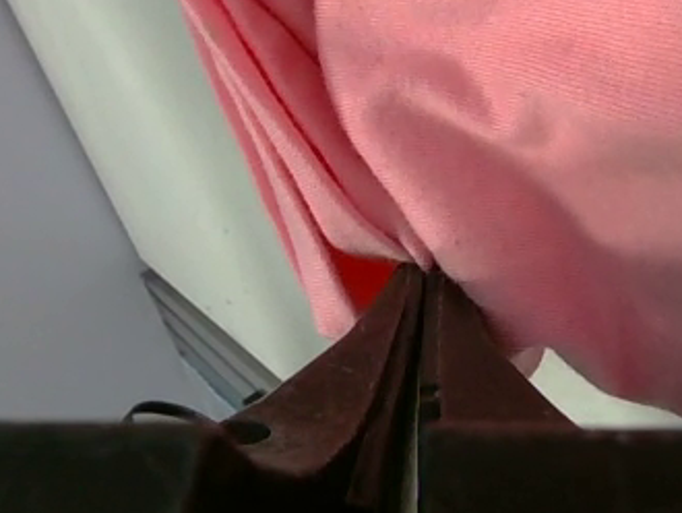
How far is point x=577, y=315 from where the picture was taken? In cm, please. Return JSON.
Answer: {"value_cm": 11.8}
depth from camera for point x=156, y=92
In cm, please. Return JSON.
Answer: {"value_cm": 32.1}
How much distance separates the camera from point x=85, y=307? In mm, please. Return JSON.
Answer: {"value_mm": 612}
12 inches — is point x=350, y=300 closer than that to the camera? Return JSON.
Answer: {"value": true}
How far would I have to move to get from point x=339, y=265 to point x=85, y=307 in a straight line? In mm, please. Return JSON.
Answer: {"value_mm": 497}
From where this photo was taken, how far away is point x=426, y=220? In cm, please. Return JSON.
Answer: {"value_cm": 12.6}
